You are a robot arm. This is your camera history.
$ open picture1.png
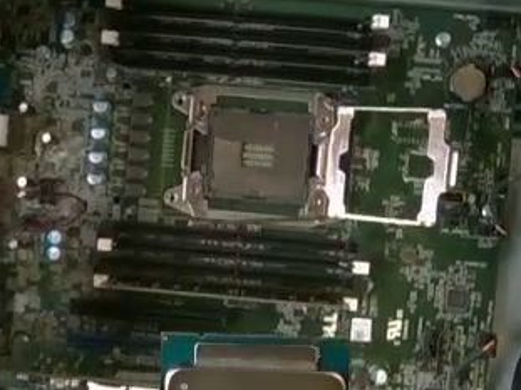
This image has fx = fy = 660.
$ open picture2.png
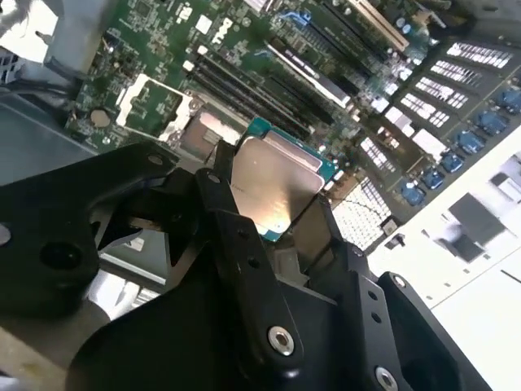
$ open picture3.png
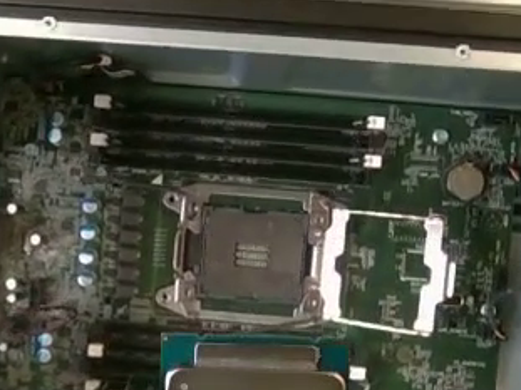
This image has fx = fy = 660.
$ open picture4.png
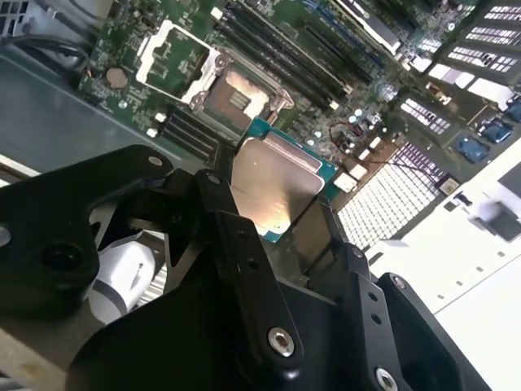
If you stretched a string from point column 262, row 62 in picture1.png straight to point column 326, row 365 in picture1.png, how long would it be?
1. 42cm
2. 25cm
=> 2. 25cm
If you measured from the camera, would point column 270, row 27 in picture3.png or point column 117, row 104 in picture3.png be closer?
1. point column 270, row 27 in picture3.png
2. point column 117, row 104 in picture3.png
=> 1. point column 270, row 27 in picture3.png
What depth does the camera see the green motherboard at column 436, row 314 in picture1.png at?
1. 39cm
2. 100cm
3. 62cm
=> 1. 39cm
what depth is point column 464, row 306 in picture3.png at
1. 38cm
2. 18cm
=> 1. 38cm
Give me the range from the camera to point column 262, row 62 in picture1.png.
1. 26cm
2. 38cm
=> 2. 38cm
